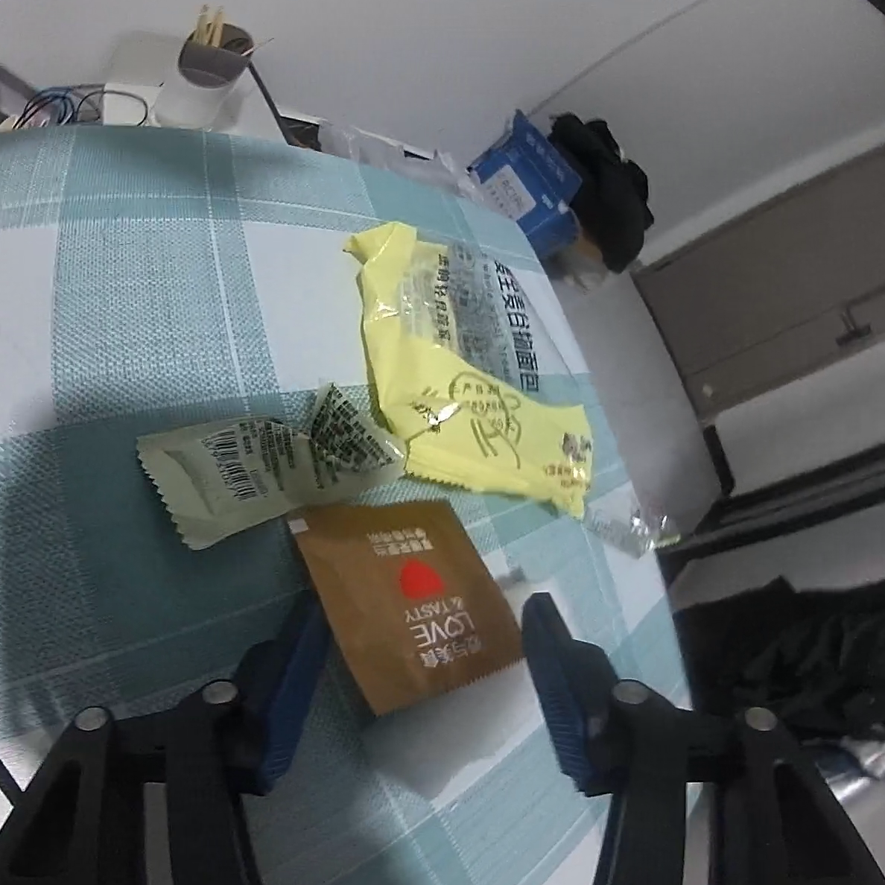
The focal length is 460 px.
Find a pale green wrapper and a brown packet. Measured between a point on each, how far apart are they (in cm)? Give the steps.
Pale green wrapper: pixel (261, 473), depth ≈ 11.6 cm
Brown packet: pixel (410, 600), depth ≈ 11.8 cm
Difference across the image ≈ 5.2 cm
Depth difference = 11.8 − 11.6 = 0.2 cm
Straight-line distance = √(difference across the image² + depth difference²) = √(5.2² + 0.2²) = 5.2 cm
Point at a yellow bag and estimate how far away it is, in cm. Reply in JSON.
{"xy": [462, 384], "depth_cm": 16.9}
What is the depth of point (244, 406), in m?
0.12
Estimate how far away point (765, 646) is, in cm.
32.6
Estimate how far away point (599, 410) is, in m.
0.26
